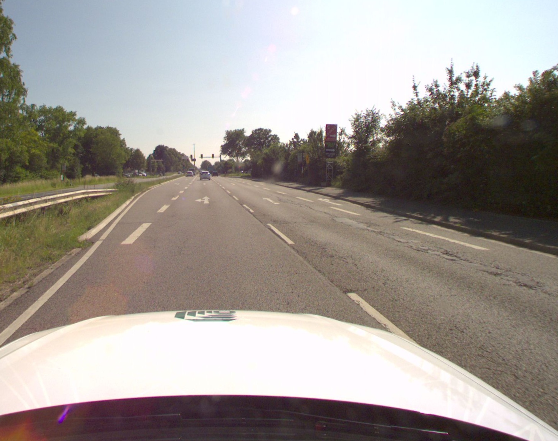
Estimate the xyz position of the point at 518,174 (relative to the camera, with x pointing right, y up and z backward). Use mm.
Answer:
(7158, 1528, -13281)

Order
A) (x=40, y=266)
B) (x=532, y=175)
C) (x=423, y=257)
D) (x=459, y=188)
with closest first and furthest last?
(x=40, y=266), (x=423, y=257), (x=532, y=175), (x=459, y=188)

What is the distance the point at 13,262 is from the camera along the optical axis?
6043 millimetres

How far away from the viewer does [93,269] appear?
19.4 feet

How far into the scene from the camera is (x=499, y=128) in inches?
526

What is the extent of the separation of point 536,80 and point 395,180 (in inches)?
427

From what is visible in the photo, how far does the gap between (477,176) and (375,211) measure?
11.7ft

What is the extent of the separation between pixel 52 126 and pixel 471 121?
73.4m

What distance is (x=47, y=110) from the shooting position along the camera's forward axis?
6697 centimetres

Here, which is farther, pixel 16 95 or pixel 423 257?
pixel 16 95

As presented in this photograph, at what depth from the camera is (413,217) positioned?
14268 mm

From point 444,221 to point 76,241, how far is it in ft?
34.7

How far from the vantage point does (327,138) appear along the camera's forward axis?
3434 cm

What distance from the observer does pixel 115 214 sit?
496 inches

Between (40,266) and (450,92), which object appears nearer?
(40,266)

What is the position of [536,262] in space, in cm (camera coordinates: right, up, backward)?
(432, -65, -775)

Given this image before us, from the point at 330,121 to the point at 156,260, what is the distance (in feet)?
98.0

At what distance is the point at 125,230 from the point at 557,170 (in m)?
12.1

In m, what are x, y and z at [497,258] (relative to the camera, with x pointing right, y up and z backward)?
(3.81, -0.60, -7.92)

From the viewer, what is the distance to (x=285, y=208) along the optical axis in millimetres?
15624

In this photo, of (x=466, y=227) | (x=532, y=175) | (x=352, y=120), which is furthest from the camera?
(x=352, y=120)

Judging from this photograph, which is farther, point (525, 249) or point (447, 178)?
point (447, 178)

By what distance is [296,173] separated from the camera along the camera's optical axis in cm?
4824
